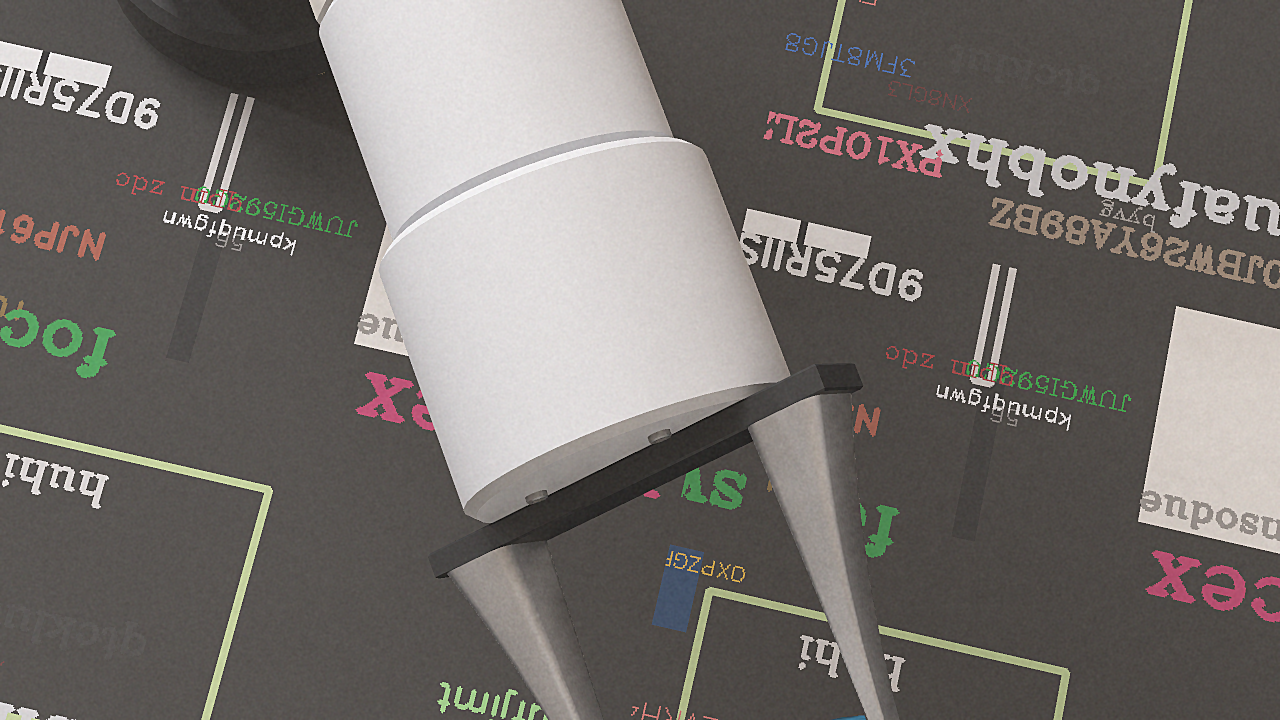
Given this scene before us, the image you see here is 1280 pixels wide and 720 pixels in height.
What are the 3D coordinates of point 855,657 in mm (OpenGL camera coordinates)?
(44, -61, -607)

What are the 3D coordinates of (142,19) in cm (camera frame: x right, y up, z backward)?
(-16.8, 11.5, -99.8)

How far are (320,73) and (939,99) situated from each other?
0.21 meters

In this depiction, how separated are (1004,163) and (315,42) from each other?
0.24m

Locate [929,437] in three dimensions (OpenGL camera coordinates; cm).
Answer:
(9.6, -2.6, -98.5)

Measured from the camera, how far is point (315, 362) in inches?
38.80

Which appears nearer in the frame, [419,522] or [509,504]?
[509,504]

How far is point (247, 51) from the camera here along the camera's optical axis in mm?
987

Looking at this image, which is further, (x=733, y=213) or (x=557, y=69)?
(x=733, y=213)

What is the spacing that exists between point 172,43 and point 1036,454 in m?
0.32

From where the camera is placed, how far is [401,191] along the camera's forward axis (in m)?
0.63

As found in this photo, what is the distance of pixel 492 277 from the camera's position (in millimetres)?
613

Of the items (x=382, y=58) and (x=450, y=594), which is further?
(x=450, y=594)

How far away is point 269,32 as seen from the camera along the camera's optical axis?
38.76 inches

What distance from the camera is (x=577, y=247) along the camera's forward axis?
61.1 cm

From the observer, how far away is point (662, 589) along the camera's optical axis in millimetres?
965

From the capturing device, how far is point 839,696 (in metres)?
0.96

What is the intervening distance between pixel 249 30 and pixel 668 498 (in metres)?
0.21

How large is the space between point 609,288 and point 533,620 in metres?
0.08

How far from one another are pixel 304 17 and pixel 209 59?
0.122 feet

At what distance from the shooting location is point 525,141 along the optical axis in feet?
2.04
